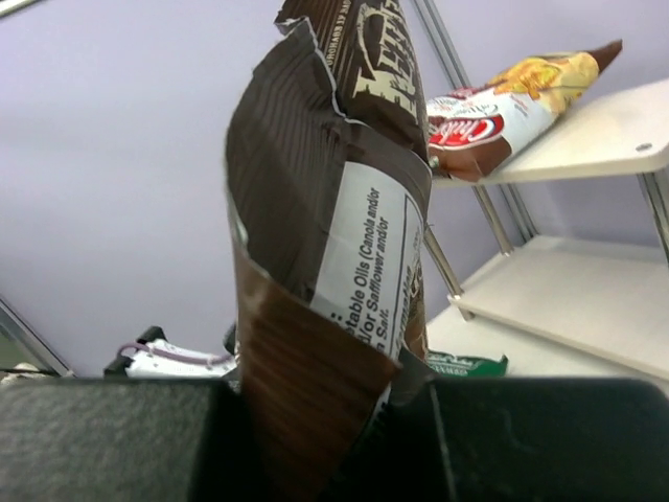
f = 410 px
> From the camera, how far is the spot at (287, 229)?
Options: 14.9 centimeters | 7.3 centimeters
7.3 centimeters
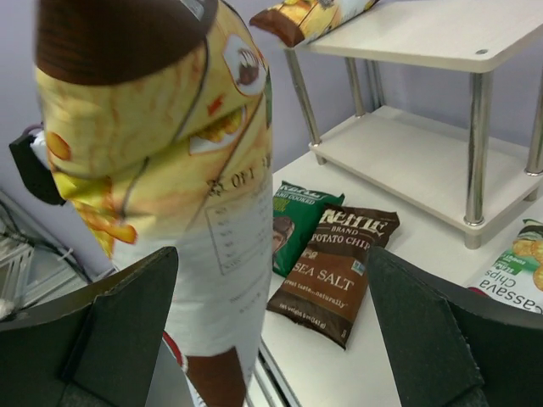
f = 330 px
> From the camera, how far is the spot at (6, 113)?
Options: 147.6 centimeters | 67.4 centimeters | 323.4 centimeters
67.4 centimeters
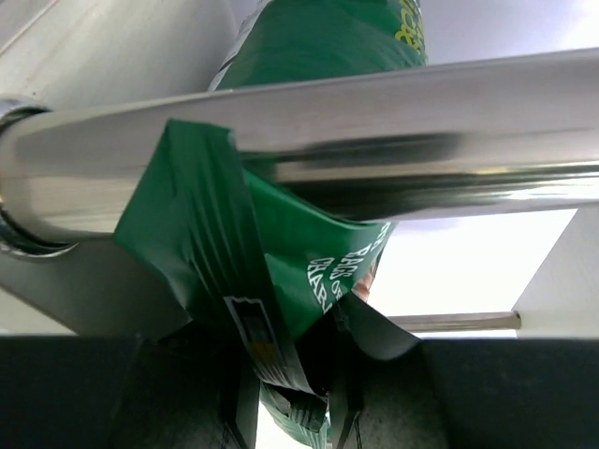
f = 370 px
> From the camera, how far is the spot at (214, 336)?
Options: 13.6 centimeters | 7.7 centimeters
7.7 centimeters
